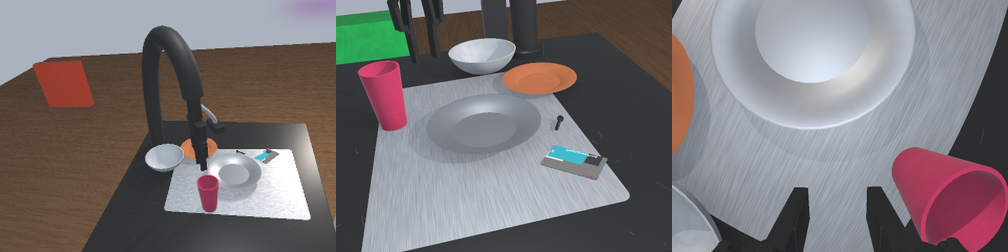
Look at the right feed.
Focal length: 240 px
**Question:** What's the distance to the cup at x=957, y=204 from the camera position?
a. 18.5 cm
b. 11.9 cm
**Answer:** a

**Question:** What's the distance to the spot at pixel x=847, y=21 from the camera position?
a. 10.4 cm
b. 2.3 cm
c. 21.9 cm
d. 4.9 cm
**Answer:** c

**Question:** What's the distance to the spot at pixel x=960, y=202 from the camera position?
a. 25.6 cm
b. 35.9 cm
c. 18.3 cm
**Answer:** c

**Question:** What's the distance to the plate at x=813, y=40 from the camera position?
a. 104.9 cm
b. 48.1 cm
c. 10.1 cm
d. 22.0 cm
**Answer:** d

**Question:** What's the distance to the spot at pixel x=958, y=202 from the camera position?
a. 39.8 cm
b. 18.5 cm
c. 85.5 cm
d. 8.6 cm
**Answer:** b

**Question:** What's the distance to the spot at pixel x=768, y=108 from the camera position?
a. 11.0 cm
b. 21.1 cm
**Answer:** b

